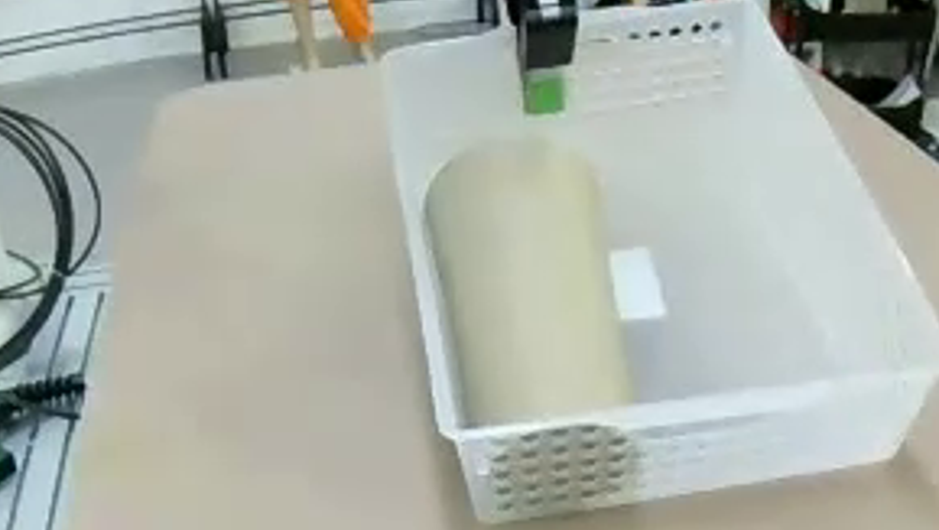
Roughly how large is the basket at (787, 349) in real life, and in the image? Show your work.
Real size ≈ 21.7 cm
Edges: (418, 290), (880, 215)
Size in the image = sqrt((880 - 418)^2 + (290 - 215)^2) = 468 px
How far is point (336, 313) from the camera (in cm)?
66.5
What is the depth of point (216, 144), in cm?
90.3
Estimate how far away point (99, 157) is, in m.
3.193
